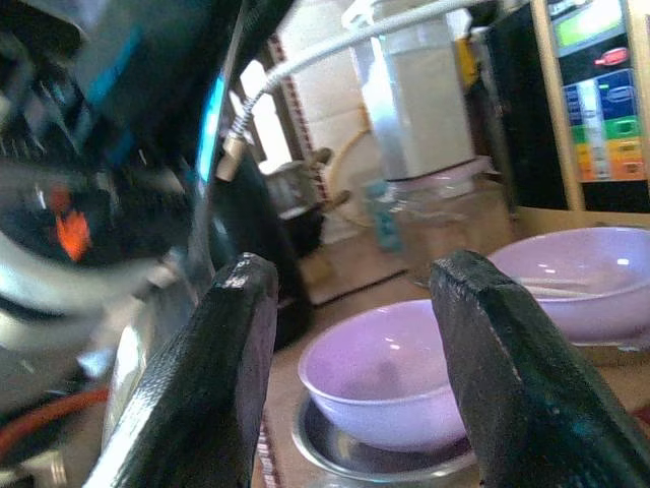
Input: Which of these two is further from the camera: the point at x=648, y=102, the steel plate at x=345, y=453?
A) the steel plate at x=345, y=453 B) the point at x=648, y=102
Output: B
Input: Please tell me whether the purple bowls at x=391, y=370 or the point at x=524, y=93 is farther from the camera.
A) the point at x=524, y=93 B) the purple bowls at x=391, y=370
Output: A
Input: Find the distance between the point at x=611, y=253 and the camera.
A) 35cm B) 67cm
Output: A
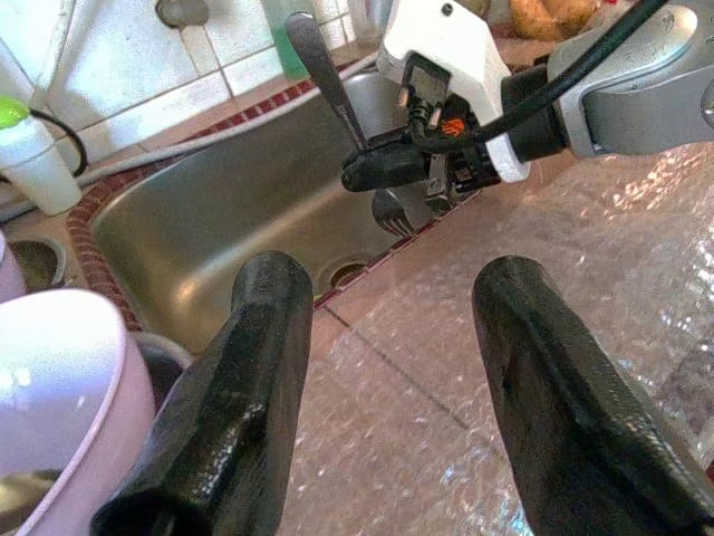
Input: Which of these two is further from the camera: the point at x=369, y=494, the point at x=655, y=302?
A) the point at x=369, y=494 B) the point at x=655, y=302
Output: B
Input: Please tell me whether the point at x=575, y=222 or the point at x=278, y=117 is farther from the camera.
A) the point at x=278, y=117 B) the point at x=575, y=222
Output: A
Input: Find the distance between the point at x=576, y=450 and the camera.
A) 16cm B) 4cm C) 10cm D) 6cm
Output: D
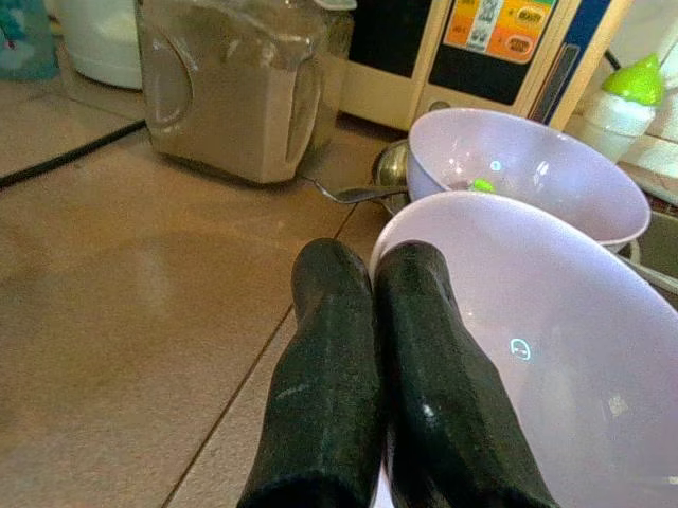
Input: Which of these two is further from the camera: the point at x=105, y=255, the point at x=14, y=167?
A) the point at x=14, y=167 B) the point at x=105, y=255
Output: A
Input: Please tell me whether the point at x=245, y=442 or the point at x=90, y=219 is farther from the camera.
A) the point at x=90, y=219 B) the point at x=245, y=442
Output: A
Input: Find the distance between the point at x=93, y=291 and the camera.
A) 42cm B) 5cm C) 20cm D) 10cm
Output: C
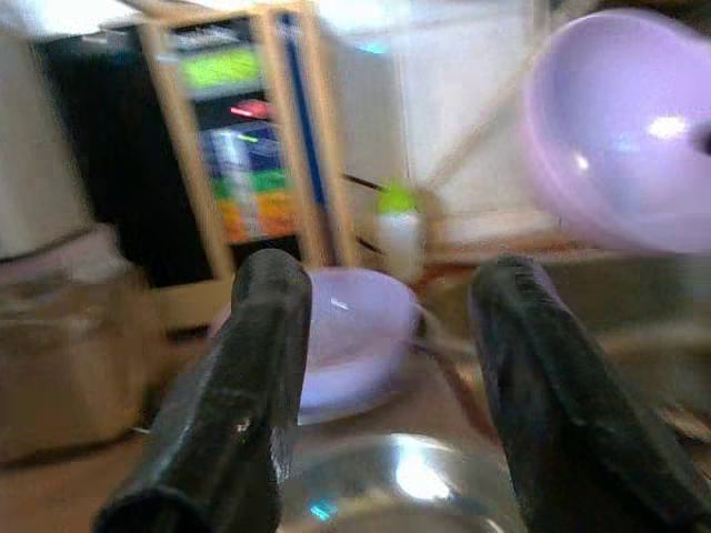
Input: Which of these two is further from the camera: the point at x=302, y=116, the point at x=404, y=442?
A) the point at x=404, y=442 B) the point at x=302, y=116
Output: B
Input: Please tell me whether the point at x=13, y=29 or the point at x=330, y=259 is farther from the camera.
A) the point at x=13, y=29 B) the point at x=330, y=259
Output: B
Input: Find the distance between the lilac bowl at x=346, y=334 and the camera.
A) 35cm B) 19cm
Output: A
